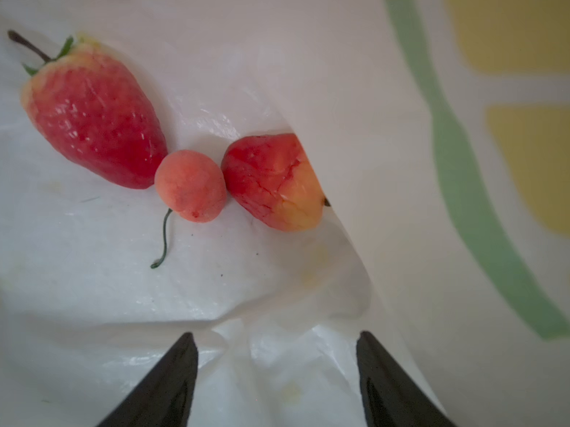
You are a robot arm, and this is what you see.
strawberry visible?
yes

Give a pixel on a red-orange fruit, and its distance along the optical axis in inches.
[271, 179], 6 inches

